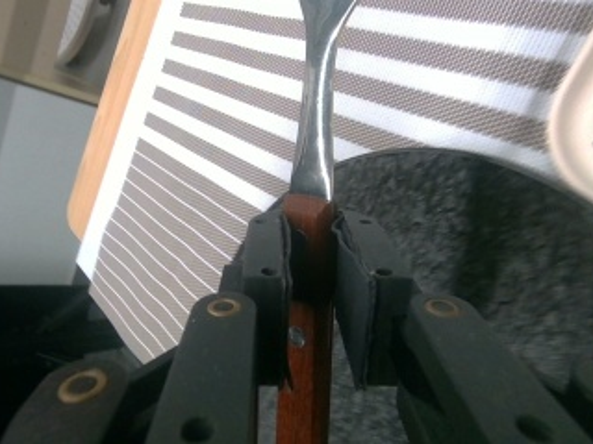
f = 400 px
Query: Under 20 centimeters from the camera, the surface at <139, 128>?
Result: No
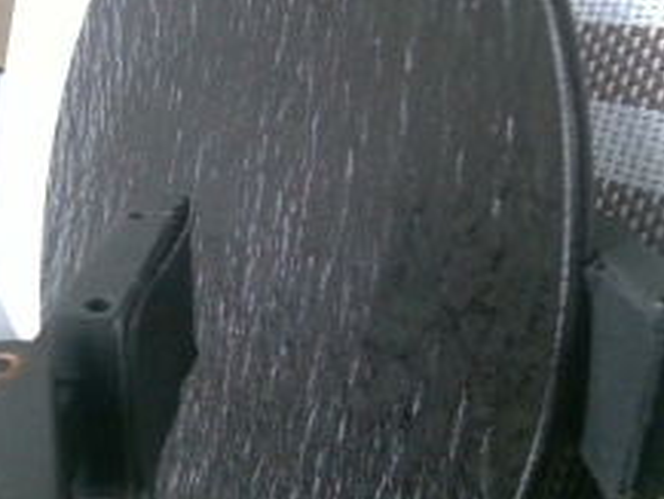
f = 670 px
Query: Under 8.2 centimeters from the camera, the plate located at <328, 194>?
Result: No
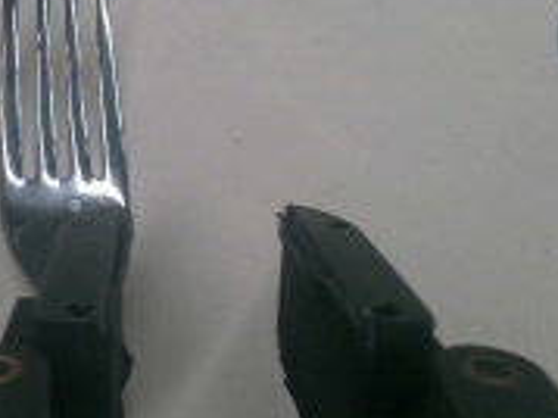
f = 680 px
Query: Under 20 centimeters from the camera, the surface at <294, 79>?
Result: Yes
